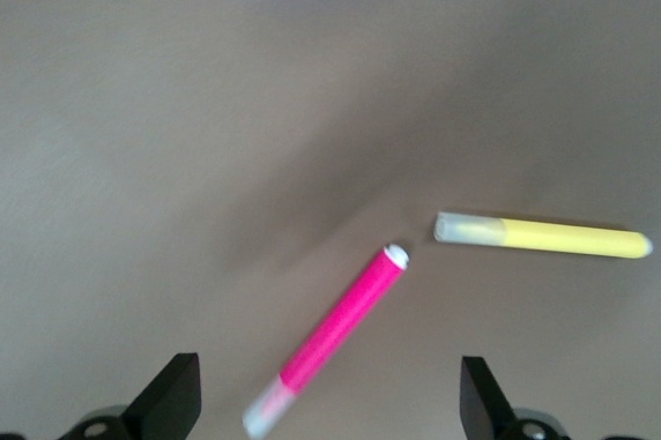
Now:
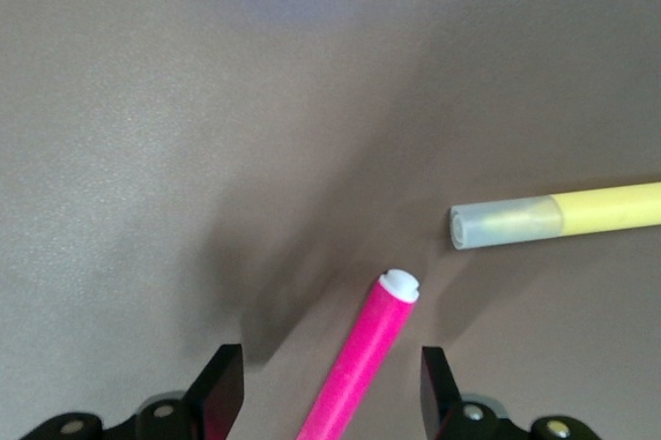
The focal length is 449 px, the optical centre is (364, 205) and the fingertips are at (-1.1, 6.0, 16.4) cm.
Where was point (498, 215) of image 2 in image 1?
[467, 224]
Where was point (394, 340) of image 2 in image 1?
[382, 293]
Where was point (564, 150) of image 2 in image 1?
[515, 193]
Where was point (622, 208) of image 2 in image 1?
[541, 236]
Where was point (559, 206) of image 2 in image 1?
[505, 226]
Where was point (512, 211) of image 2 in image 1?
[476, 223]
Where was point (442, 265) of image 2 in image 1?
[424, 249]
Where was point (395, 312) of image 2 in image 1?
[391, 272]
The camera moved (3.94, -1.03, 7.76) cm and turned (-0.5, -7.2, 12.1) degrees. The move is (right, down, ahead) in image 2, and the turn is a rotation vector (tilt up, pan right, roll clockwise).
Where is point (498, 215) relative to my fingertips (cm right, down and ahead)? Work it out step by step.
Match in image 1: (467, 224)
Lens distortion: small
With the camera's turn undone = (467, 224) rotated by (0.5, 7.2, -12.1) degrees = (529, 192)
Parallax in x = 529 - 498 = 31 px
Pixels from centre = 529 - 364 = 165 px
Depth = (focal length * move right - pixels from centre * move ahead) / parallax = (449 * 3.94 - 165 * 7.76) / 31 = (1769.06 - 1280.4) / 31 = 488.66 / 31 = 15.8 cm
Right of the camera = (x - centre x) * depth / focal length = (498 - 364) * 15.8 / 449 = 4.7 cm
Down from the camera = (y - centre y) * depth / focal length = (215 - 205) * 15.8 / 449 = 0.4 cm
Offset = (right, down, depth) - fingertips = (4.7, 0.4, 15.8) - (-1.1, 6.0, 16.4) = (5.8, -5.6, -0.6) cm
Would the fingertips close on that exact spot? no
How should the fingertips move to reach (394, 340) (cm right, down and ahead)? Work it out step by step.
Match in image 1: (382, 293)
Lens distortion: small
With the camera's turn undone = (382, 293) rotated by (0.5, 7.2, -12.1) degrees = (457, 278)
Parallax in x = 457 - 394 = 63 px
Pixels from centre = 457 - 364 = 93 px
Depth = (focal length * move right - pixels from centre * move ahead) / parallax = (449 * 3.94 - 93 * 7.76) / 63 = (1769.06 - 721.68) / 63 = 1047.38 / 63 = 16.6 cm
Right of the camera = (x - centre x) * depth / focal length = (394 - 364) * 16.6 / 449 = 1.1 cm
Down from the camera = (y - centre y) * depth / focal length = (340 - 205) * 16.6 / 449 = 5.0 cm
Offset = (right, down, depth) - fingertips = (1.1, 5.0, 16.6) - (-1.1, 6.0, 16.4) = (2.2, -1.0, 0.2) cm
Would the fingertips close on that exact spot? maybe
